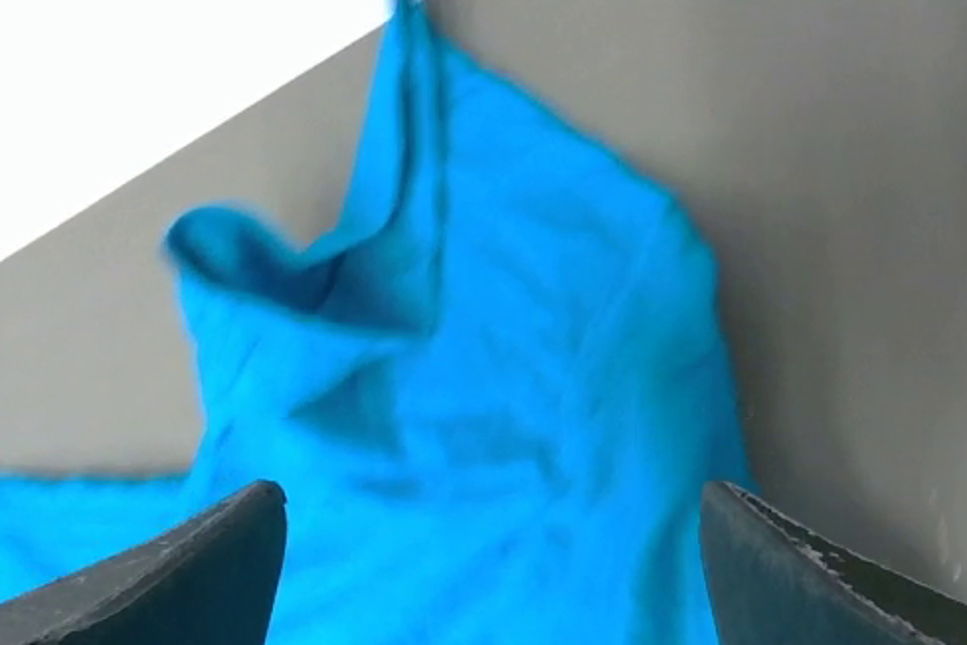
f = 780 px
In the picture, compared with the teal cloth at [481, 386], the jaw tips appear lower.
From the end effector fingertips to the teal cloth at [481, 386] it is 8.8 cm.
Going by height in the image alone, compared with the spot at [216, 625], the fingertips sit higher.
